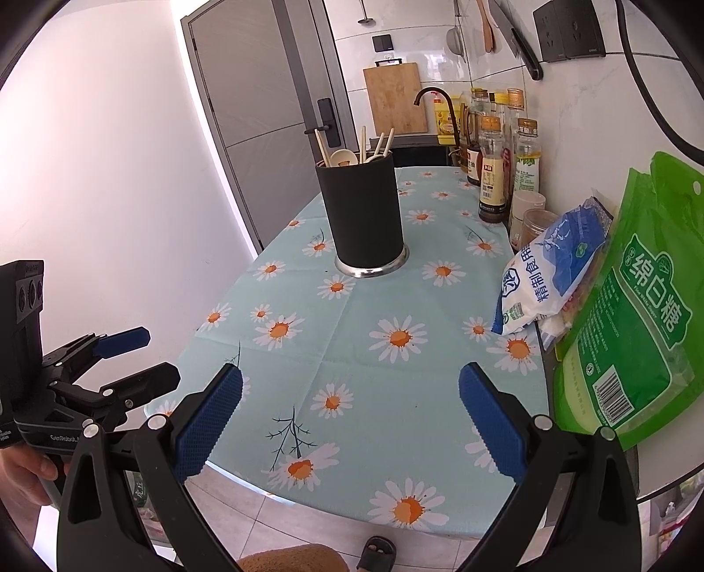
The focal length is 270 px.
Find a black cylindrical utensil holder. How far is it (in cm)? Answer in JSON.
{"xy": [365, 211], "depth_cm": 34.1}
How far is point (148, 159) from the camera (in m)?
1.04
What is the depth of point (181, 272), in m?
1.39
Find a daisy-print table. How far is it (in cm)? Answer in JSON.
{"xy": [374, 304], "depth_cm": 34.9}
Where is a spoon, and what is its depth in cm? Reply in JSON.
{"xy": [341, 156], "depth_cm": 37.1}
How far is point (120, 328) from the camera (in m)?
1.01
